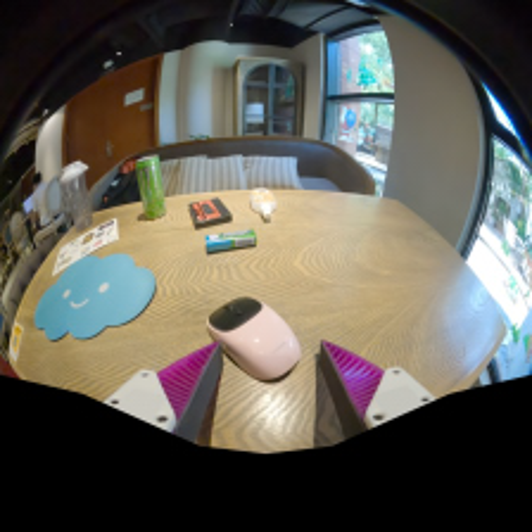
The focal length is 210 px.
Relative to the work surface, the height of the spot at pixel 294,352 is two centimetres.
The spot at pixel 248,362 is two centimetres above the work surface.
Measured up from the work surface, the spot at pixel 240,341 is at three centimetres.
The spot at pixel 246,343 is three centimetres above the work surface.
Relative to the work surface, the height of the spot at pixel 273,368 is two centimetres.
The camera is nineteen centimetres above the work surface.
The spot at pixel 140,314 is zero centimetres above the work surface.
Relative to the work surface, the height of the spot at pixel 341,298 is zero centimetres.
